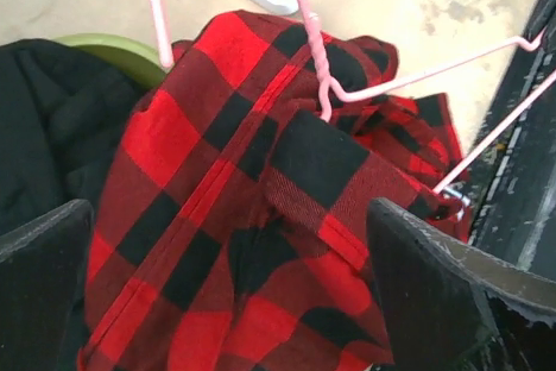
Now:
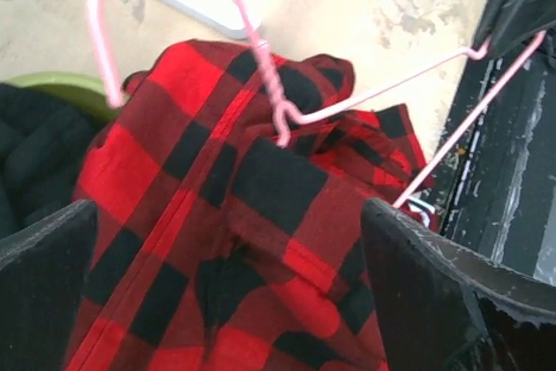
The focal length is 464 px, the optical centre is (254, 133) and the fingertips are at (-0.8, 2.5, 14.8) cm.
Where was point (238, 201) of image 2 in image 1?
[276, 173]
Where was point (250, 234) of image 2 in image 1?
[286, 206]
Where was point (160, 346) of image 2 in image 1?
[190, 310]
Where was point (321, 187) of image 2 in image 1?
[360, 165]
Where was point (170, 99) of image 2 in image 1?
[215, 69]
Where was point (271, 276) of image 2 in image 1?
[304, 249]
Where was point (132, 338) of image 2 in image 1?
[163, 300]
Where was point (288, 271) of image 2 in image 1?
[322, 246]
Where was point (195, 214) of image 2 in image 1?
[232, 184]
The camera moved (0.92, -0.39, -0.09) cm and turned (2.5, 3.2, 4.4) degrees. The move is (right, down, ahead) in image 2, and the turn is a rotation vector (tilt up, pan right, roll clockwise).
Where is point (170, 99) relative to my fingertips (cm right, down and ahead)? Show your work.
Match in image 1: (215, 69)
Lens distortion: small
With the camera's turn undone = (215, 69) rotated by (-2.5, -3.2, -4.4) degrees = (185, 93)
Disparity in x = 185 − 170 = 15 px
Pixels from centre = 185 − 254 = -69 px
Depth = (focal length × move right − pixels from centre × move ahead) / disparity = (464 × 0.92 − (-69) × (-0.09)) / 15 = (426.88 − 6.21) / 15 = 420.67 / 15 = 28.0 cm
Right of the camera = (x − centre x) × depth / focal length = (170 − 254) × 28.0 / 464 = -5.1 cm
Down from the camera = (y − centre y) × depth / focal length = (99 − 133) × 28.0 / 464 = -2.1 cm
Offset = (right, down, depth) − fingertips = (-5.1, -2.1, 28.0) − (-0.8, 2.5, 14.8) = (-4.3, -4.6, 13.2) cm
Between the fingers? no
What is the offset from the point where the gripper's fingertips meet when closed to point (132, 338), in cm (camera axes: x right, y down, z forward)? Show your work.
Match in image 1: (163, 300)
Lens distortion: small, but there's too little parallax to triangulate reliably
Depth by eye ≈ 22.7 cm
Right of the camera = (x − centre x) × depth / focal length = (132 − 254) × 22.7 / 464 = -6.0 cm
Down from the camera = (y − centre y) × depth / focal length = (338 − 133) × 22.7 / 464 = 10.0 cm
Offset = (right, down, depth) − fingertips = (-6.0, 10.0, 22.7) − (-0.8, 2.5, 14.8) = (-5.2, 7.5, 7.9) cm
Between the fingers? no
